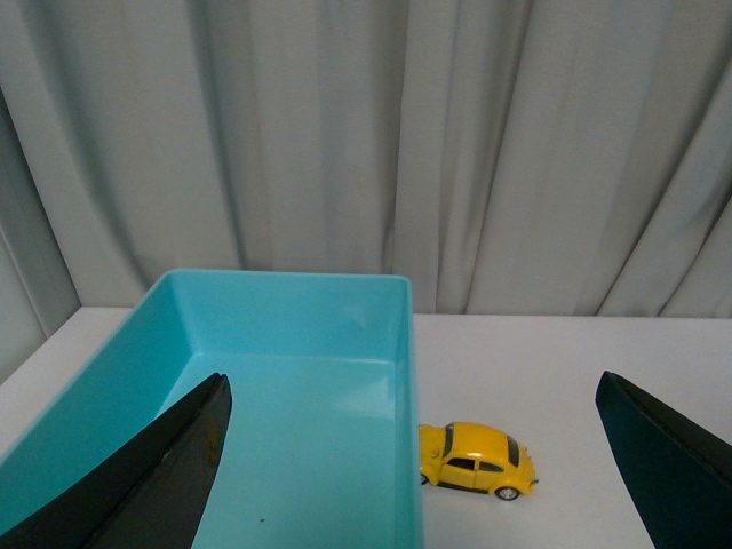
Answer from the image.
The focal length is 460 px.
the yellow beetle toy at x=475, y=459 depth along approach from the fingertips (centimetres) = 15
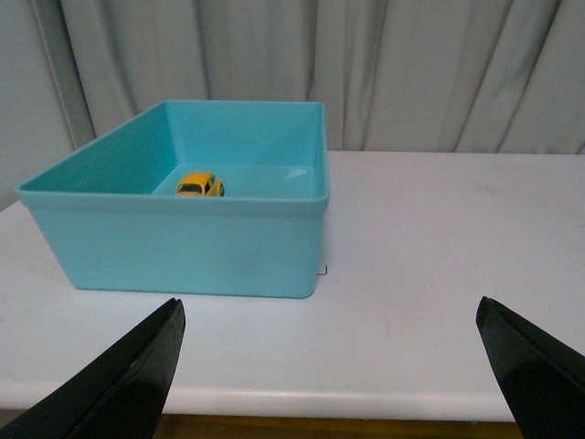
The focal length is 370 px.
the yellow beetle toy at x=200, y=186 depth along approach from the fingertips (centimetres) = 35
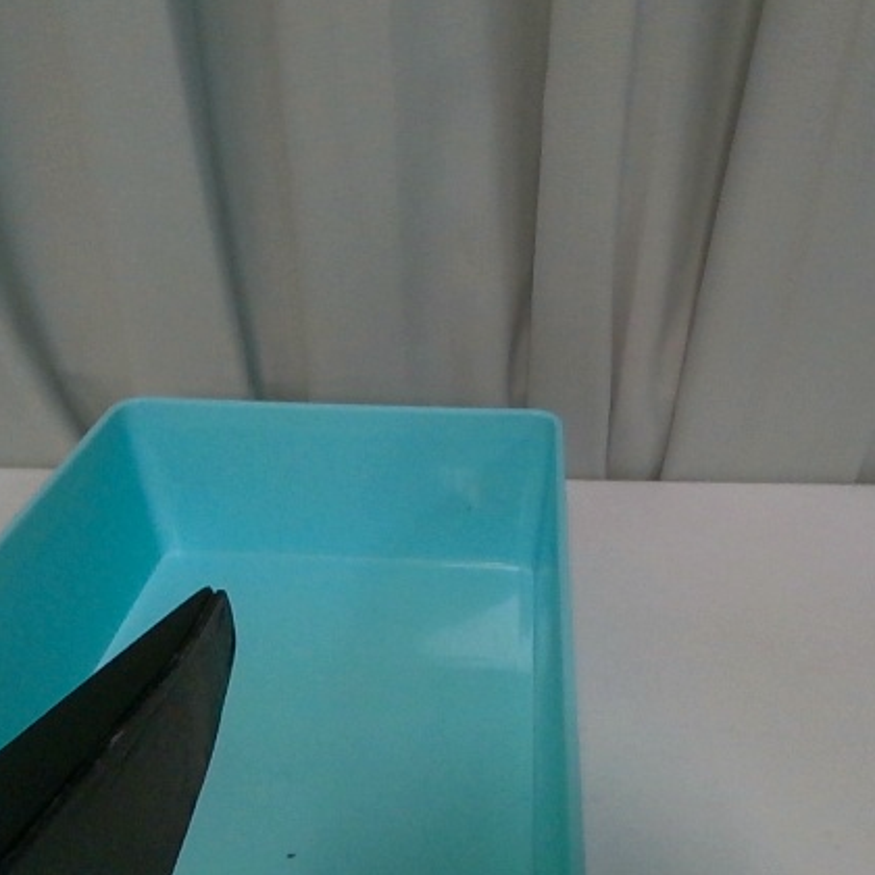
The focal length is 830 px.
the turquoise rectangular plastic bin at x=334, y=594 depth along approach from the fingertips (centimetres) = 27
